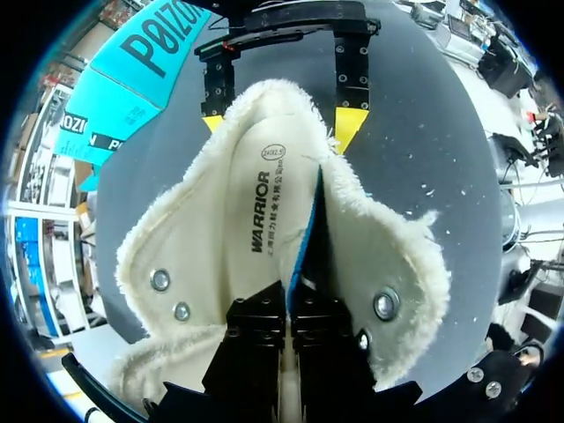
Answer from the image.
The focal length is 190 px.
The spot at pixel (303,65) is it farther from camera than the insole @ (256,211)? Yep.
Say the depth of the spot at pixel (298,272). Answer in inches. About 3.8in from the camera.
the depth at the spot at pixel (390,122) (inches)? About 4.8in from the camera.
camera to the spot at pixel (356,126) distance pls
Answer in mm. It's roughly 98mm from the lens.
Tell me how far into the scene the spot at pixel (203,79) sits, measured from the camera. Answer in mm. It's roughly 175mm from the lens.
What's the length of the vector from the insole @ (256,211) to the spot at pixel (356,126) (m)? I get 0.080m.
